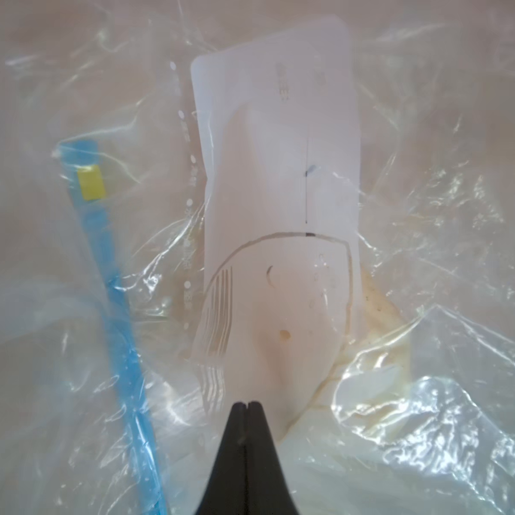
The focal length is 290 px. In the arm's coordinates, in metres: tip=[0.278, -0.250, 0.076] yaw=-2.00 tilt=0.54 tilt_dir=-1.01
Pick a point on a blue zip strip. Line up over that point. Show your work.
Blue zip strip: pixel (79, 152)
Spot straight below the gripper: (210, 350)
Error right in the image ~ -0.060 m
Error up in the image ~ 0.092 m
Image right, in the arm's axes = (cos(yaw), sin(yaw)) = (cos(-2.00), sin(-2.00)) = (-0.416, -0.909)
Image up, in the arm's axes = (-sin(yaw), cos(yaw)) = (0.909, -0.416)
Move = error right * image right + error up * image up = -0.060 * (-0.416, -0.909) + 0.092 * (0.909, -0.416) = (0.109, 0.016) m
Target = tip + move = (0.278, -0.250) + (0.109, 0.016) = (0.387, -0.234) m
Distance to move = sqrt(0.109**2 + 0.016**2) = 0.110 m
Lined up already (within 0.02 m)? 0.110 >= 0.02, so no
